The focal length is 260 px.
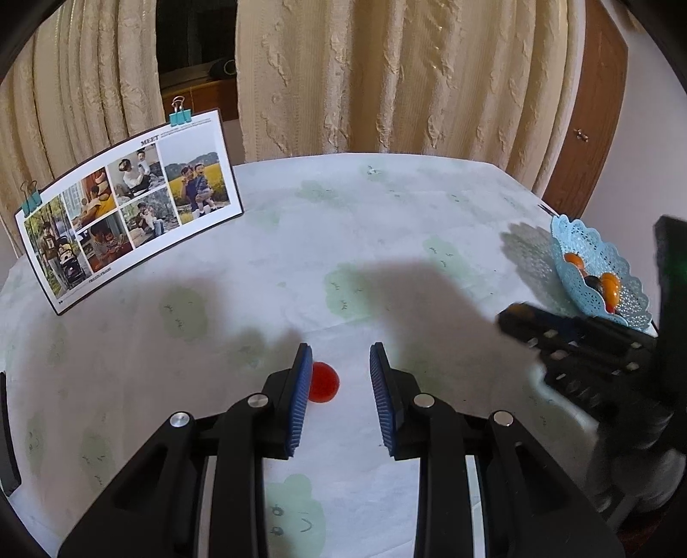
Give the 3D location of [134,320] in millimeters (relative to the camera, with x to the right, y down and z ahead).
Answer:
(-198, 36, 196)

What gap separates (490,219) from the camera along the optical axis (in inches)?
13.66

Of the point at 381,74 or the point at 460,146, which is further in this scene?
the point at 460,146

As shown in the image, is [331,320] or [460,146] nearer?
[331,320]

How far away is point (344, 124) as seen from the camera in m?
0.624

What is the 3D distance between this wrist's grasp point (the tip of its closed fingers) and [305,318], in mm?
89

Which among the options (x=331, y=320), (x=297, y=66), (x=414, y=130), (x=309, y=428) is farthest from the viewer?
(x=414, y=130)

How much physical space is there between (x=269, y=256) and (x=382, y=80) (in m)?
0.507

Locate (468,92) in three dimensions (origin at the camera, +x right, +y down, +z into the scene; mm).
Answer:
(405, -602, 601)

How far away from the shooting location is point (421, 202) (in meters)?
0.358

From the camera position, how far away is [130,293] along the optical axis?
0.217 metres

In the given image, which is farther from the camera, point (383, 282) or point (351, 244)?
point (351, 244)

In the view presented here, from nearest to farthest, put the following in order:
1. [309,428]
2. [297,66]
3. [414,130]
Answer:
[309,428] < [297,66] < [414,130]

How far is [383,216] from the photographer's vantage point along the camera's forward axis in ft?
1.061

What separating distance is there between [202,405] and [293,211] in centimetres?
24.6

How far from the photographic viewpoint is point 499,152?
0.736 m

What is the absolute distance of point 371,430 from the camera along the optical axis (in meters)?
0.154

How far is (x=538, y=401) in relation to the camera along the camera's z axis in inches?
6.35

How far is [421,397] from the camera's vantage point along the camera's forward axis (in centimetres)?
7.7

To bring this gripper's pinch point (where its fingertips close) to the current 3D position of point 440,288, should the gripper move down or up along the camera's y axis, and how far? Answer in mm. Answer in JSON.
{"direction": "up", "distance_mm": 29}

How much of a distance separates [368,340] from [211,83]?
658mm

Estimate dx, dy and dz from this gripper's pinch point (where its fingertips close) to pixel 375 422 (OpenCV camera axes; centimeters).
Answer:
(2.4, 5.9, 2.8)

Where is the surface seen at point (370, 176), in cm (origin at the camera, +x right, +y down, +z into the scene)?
(4.9, -17.1, 40.0)

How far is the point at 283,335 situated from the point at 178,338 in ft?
0.305

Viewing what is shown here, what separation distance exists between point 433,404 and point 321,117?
591 millimetres

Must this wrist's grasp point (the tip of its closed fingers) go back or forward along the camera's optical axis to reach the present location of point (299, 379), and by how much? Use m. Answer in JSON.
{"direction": "back", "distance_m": 0.037}

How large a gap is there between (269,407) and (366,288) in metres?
0.176
